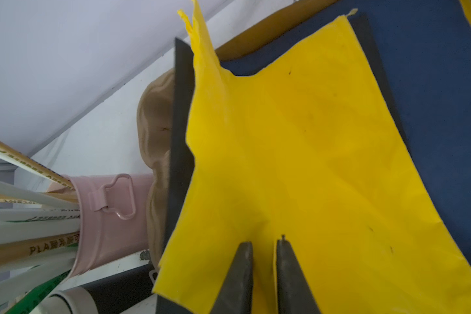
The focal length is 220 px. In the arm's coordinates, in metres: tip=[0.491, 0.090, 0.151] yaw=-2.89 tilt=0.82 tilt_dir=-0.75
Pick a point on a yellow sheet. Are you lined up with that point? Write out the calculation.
Yellow sheet: at (361, 212)
Spot straight below the gripper: (259, 252)
Offset right in the picture: about 0.034 m
Offset up in the picture: about 0.006 m
Picture right, in the arm's axes = (cos(yaw), sin(yaw)) = (cos(-2.89), sin(-2.89)) = (-0.969, -0.249)
Picture up, in the arm's axes = (-sin(yaw), cos(yaw)) = (0.249, -0.969)
Move = offset right * picture right + offset up * picture up = 0.034 * (-0.969, -0.249) + 0.006 * (0.249, -0.969) = (-0.031, -0.014) m
Target = tip + move = (0.491, 0.090) + (-0.031, -0.014) = (0.460, 0.076) m
Length of the move = sqrt((-0.031)^2 + (-0.014)^2) = 0.034 m
Lined up (within 0.02 m)? 0.034 >= 0.02, so no
